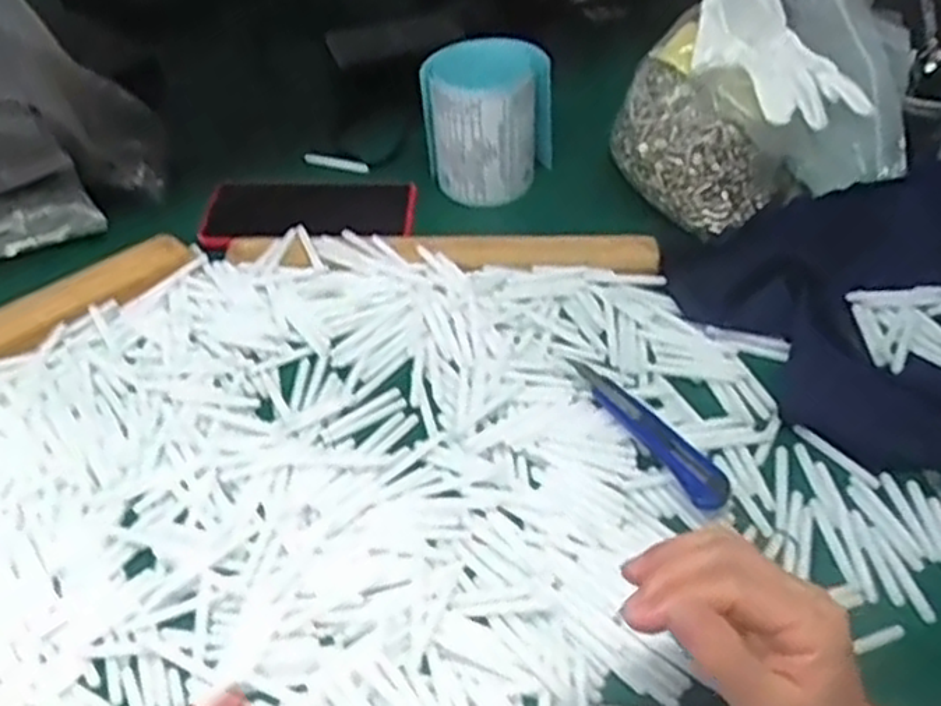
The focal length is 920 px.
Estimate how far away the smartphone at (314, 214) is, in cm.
72.0
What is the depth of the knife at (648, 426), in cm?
55.0
